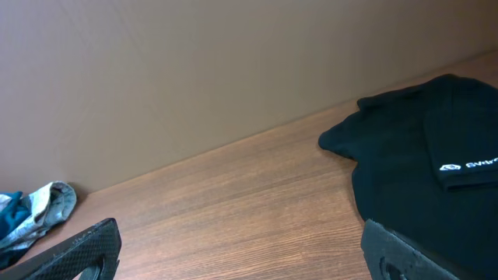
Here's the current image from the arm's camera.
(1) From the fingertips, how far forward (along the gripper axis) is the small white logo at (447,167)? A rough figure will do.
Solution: I'd say 20cm.
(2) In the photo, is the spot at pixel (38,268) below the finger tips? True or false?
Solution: True.
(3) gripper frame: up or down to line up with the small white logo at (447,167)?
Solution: Go down.
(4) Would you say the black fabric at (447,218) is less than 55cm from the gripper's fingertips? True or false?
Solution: true
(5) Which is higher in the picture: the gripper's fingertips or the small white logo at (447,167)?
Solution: In the picture, the small white logo at (447,167) appears higher than the gripper's fingertips.
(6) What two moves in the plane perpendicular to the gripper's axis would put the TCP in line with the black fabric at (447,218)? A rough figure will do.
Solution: Move 21cm to the right and 11cm down.
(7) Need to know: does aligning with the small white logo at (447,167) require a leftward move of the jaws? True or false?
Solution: false
